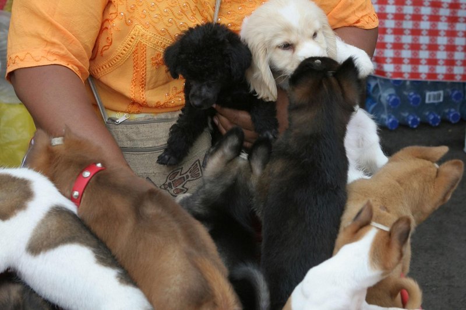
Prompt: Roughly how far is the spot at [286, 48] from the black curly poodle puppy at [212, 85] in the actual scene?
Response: Around 16 centimeters

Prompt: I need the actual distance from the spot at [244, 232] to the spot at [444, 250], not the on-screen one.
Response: Around 107 centimeters

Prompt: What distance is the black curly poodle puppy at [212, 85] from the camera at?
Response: Around 162 centimeters

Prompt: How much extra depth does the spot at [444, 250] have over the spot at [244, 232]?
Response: Around 92 centimeters

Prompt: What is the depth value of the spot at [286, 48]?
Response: Around 166 centimeters

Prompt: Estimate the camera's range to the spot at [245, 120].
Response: Around 170 centimeters

